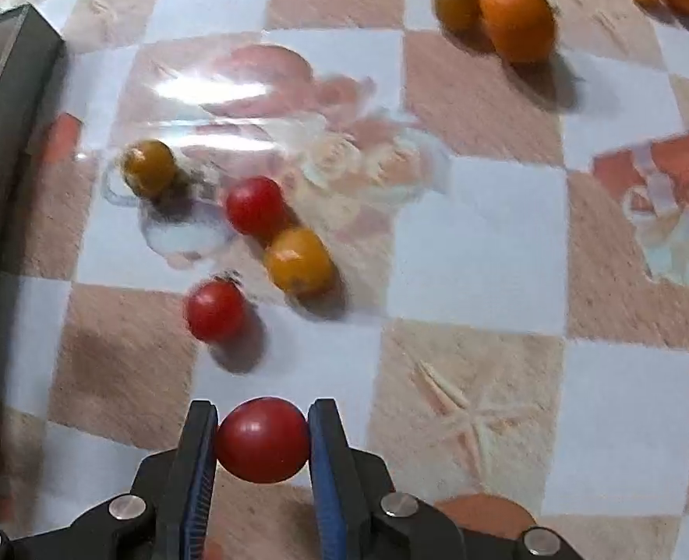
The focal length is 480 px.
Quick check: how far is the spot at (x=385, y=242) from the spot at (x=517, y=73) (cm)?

9.7 centimeters.

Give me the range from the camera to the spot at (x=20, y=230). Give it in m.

0.193 meters.

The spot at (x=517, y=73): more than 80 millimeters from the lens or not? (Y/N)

Y.

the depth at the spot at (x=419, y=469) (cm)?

15.3 centimeters.

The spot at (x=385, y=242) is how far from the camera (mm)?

172 millimeters.

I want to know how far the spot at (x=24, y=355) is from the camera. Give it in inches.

7.0 inches.

